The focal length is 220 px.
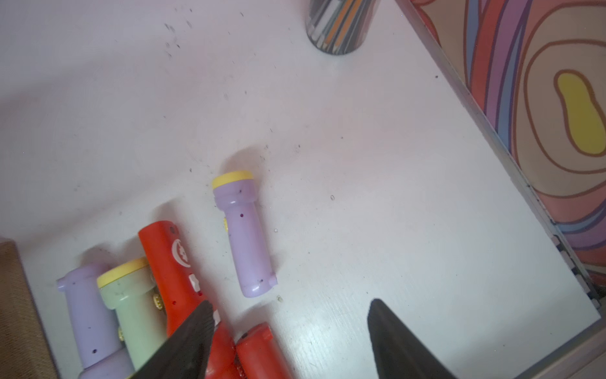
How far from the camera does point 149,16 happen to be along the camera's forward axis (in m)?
0.295

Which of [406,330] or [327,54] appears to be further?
[327,54]

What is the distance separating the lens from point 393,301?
0.257m

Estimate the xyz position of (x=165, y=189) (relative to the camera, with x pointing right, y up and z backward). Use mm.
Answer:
(-169, 0, -257)

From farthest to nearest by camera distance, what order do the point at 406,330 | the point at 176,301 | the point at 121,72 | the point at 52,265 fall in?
the point at 121,72 > the point at 52,265 > the point at 176,301 > the point at 406,330

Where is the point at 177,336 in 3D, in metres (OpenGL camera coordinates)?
(-0.045, -0.049, -0.076)

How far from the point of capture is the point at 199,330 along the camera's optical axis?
87 mm

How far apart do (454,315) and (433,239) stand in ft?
0.264

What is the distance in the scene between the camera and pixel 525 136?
1.031 ft

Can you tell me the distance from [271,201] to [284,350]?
0.504 ft

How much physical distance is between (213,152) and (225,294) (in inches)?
6.22

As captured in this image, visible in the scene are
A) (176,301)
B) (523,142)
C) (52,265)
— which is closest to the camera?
(176,301)

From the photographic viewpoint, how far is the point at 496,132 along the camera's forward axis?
1.132 ft

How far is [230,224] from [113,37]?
0.997ft

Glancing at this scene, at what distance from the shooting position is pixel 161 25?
0.294 metres

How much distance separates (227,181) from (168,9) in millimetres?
269

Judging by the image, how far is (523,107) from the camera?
302 millimetres

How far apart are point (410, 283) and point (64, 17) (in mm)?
567

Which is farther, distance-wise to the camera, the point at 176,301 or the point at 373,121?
the point at 373,121

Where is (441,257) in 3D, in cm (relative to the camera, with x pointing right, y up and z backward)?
(16.4, -7.5, -27.0)

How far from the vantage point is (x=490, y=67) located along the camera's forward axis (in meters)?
0.314

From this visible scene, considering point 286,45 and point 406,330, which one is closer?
point 406,330

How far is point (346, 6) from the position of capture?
0.784 feet
